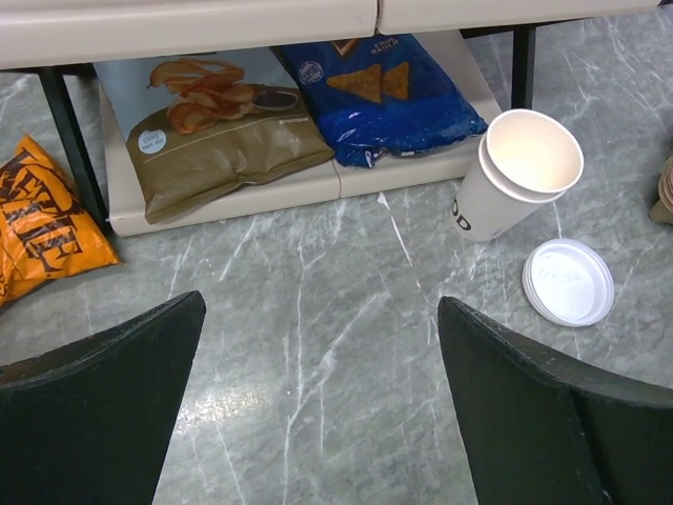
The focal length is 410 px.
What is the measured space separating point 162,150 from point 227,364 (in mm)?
206

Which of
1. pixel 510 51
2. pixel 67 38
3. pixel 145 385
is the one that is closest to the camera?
pixel 145 385

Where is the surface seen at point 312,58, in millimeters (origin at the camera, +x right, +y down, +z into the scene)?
(-25, -220, 459)

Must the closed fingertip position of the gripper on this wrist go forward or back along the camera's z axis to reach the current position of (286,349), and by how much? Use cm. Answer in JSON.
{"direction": "forward", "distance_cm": 23.6}

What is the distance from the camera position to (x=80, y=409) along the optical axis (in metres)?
0.080

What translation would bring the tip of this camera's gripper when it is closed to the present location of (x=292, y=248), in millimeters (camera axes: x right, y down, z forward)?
(-38, -24, 279)

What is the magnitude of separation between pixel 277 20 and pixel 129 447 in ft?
0.773

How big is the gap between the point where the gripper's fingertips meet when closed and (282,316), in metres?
0.256

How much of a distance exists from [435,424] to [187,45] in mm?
356

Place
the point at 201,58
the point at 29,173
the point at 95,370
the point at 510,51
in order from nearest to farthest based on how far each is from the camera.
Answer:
the point at 95,370, the point at 29,173, the point at 201,58, the point at 510,51

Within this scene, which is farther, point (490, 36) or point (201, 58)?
point (490, 36)

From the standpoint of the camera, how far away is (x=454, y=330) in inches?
5.06

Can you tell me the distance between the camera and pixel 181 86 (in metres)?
0.408

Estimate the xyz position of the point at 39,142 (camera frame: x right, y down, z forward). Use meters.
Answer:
(-0.322, -0.123, 0.443)

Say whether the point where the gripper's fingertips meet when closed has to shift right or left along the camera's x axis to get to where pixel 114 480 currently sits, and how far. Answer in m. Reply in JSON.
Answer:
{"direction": "left", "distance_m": 0.044}

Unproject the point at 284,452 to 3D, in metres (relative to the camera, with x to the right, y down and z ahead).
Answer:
(-0.043, 0.169, 0.350)

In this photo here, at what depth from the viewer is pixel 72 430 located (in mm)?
77

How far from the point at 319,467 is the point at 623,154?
540mm

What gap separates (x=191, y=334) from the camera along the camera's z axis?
14.1 cm

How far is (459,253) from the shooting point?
1.473 feet

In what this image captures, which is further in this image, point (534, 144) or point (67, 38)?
point (534, 144)

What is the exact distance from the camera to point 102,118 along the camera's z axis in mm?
434

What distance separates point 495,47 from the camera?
595mm

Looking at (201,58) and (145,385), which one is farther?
(201,58)

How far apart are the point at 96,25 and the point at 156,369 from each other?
206mm

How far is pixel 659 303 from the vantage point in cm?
45.3

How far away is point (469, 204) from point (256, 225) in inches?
8.62
